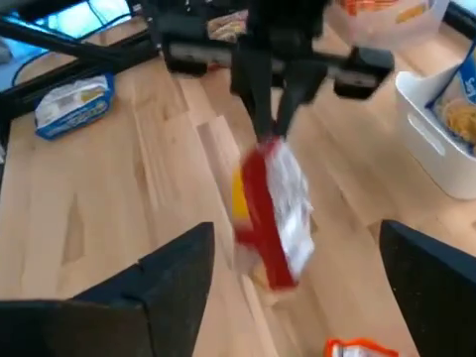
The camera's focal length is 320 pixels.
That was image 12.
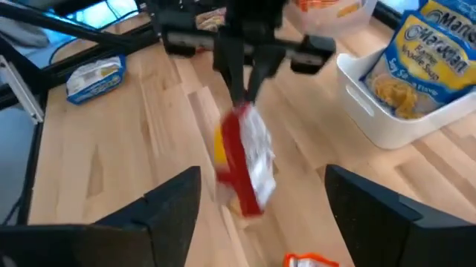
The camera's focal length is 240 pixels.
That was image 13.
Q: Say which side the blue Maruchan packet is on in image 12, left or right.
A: left
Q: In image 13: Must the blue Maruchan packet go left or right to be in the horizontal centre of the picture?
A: right
